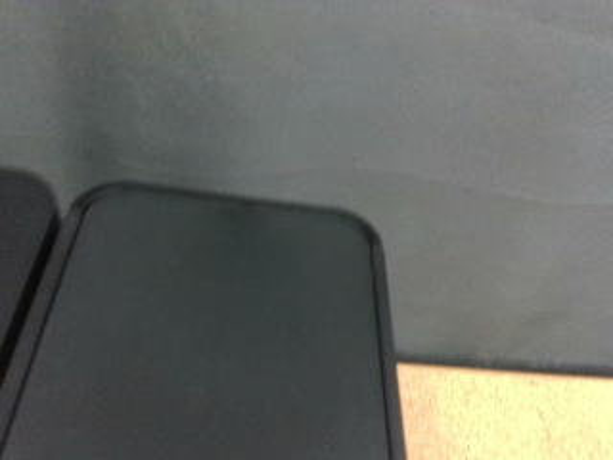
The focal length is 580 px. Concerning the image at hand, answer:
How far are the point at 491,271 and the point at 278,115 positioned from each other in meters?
0.24

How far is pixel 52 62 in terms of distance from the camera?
344 mm

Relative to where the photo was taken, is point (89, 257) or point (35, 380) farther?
point (89, 257)

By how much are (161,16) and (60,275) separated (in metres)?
0.18

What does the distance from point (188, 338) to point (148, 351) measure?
0.01m

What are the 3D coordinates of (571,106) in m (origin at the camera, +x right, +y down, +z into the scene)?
(0.172, -0.083, 0.398)

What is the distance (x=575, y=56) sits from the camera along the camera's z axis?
37.3cm

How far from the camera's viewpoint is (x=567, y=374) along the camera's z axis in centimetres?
58.7

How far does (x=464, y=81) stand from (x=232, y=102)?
5.89 inches

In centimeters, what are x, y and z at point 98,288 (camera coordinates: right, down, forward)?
(-7.2, 2.0, 19.6)

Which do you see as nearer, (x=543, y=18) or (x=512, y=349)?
(x=543, y=18)

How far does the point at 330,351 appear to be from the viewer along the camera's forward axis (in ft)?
0.65

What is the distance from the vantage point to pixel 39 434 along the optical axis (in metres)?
0.16

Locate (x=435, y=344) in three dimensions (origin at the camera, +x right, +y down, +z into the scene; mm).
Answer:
(115, 110, 563)

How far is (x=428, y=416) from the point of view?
0.52 meters

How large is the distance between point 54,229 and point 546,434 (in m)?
0.48

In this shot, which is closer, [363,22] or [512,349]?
[363,22]

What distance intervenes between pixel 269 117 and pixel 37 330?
0.22 metres

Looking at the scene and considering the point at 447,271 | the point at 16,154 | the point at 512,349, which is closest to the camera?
the point at 16,154

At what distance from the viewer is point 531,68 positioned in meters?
0.38

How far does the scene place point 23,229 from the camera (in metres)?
0.20

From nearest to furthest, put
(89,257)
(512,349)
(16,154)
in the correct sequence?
(89,257), (16,154), (512,349)

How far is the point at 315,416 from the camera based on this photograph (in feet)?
0.59
